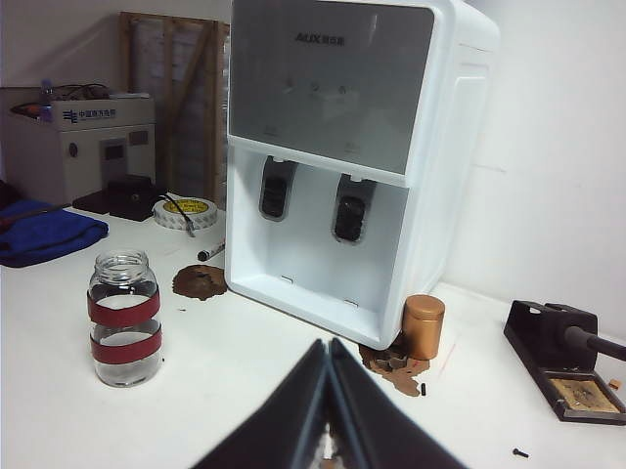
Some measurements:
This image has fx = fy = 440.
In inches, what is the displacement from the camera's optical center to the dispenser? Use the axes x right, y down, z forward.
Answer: [1.5, -5.3, 17.2]
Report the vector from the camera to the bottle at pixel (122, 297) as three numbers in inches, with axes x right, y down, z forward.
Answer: [-7.0, 2.3, 15.9]
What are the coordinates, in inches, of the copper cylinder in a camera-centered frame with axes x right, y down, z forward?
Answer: [4.8, 4.0, 20.4]
